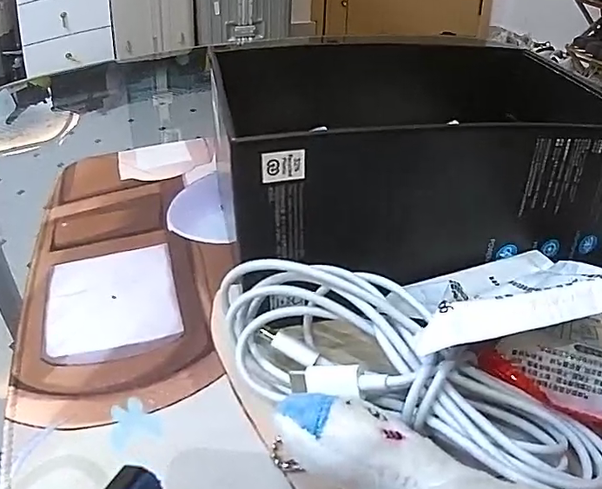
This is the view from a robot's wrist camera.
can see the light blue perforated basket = no
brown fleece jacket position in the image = not in this picture
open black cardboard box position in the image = <436, 170>
